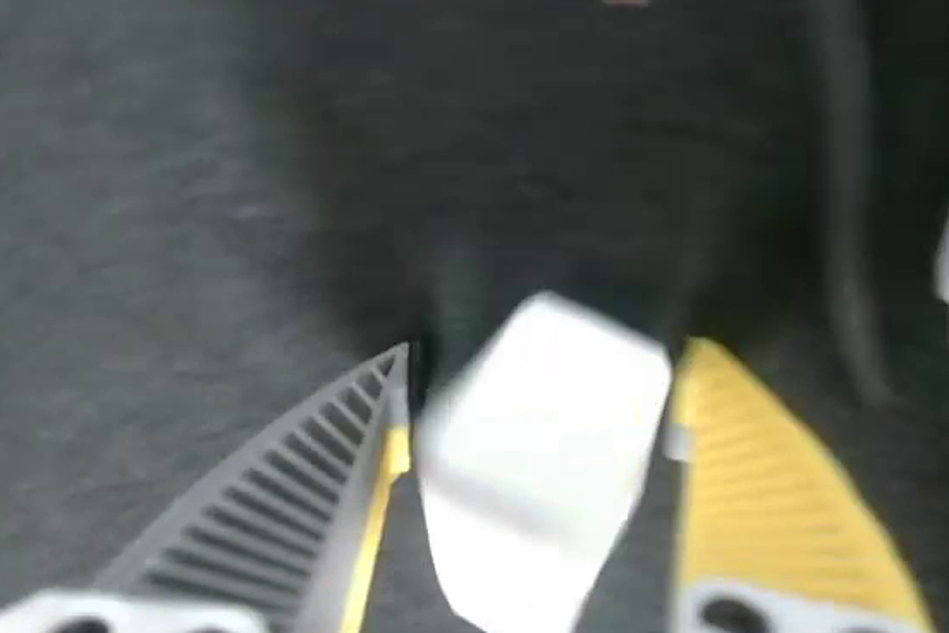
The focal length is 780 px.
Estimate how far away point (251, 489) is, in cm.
9.5
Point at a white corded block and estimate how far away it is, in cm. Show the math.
Position in the image: (535, 442)
Endpoints: (426, 416), (628, 518)
Span in pixels = sqrt((628 - 426)^2 + (518 - 416)^2) = 226 px
Physical span ≈ 3.3 cm
Depth = focal length * physical span / span in pixels = 780 * 3.3 / 226 = 11.4 cm
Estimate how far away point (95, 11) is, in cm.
9.0
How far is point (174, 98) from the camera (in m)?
0.095
